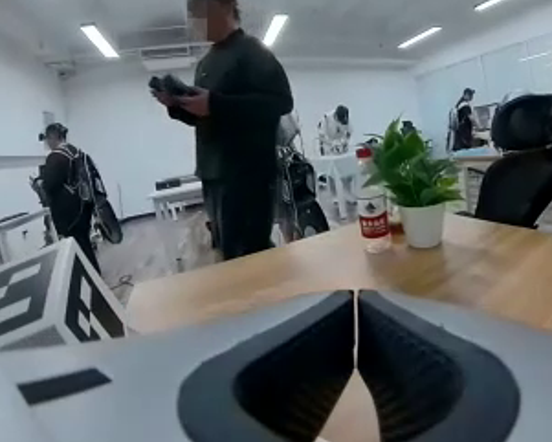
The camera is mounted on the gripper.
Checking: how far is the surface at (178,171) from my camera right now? roughly 554.3 cm
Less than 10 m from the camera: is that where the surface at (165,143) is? yes
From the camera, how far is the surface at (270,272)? roughly 60.8 cm
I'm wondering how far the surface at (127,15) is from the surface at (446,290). roughly 531.9 cm
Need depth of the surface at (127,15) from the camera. roughly 360.9 cm
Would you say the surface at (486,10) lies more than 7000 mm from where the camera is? no
